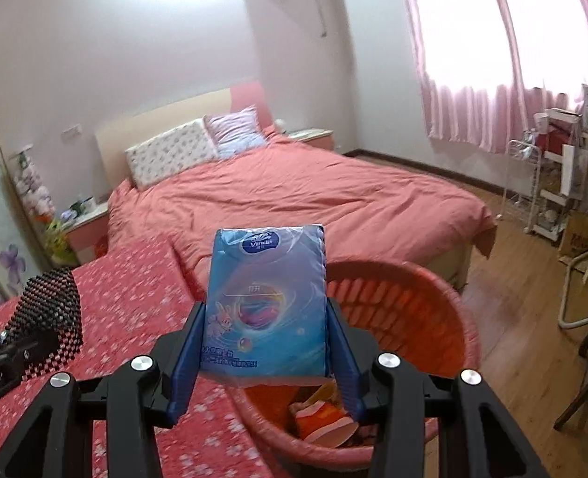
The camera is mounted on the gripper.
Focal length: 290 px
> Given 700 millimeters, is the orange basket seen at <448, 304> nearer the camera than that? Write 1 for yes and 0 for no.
1
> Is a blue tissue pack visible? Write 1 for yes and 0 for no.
1
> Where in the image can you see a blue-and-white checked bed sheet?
Blue-and-white checked bed sheet not found
